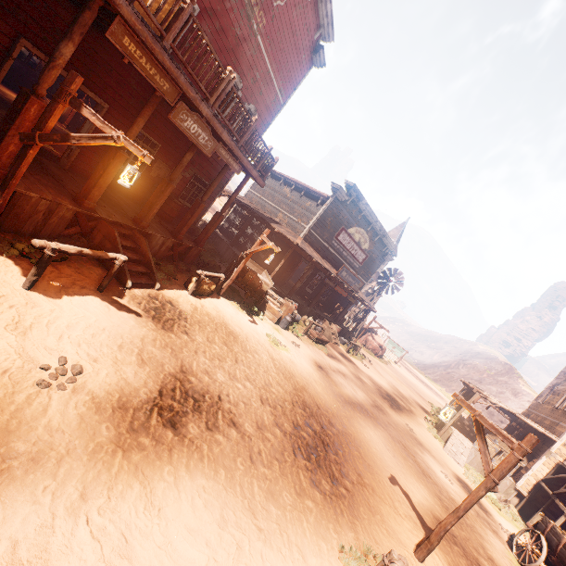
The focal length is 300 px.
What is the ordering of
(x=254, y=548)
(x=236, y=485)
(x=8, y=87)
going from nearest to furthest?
(x=254, y=548) → (x=236, y=485) → (x=8, y=87)

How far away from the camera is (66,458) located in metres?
3.28

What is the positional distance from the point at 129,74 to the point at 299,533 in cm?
1188

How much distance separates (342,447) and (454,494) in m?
6.38

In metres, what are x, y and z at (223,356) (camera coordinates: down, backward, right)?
(1.95, -7.89, -1.57)

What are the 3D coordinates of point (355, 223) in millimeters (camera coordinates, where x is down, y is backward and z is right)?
(-4180, -20893, 5108)

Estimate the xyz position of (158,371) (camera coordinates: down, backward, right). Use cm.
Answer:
(167, -557, -232)

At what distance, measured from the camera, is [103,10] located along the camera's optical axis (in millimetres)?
5975

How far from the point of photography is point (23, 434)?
319 centimetres

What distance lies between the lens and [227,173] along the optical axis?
51.8 feet

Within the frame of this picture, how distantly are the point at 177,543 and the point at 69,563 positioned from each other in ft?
3.53

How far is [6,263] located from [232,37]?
10.6 m

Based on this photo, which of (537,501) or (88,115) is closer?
(88,115)

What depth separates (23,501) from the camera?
273 centimetres

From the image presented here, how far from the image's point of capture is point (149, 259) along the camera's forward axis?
8614 millimetres

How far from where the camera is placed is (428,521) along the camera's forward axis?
7.75 meters

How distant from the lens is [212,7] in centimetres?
940

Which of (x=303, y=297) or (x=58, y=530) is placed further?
(x=303, y=297)

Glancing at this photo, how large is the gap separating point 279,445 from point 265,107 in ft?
48.6

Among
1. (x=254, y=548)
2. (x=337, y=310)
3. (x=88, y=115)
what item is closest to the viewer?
(x=254, y=548)

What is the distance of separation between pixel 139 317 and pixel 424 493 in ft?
32.2

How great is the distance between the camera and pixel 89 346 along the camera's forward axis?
493 centimetres
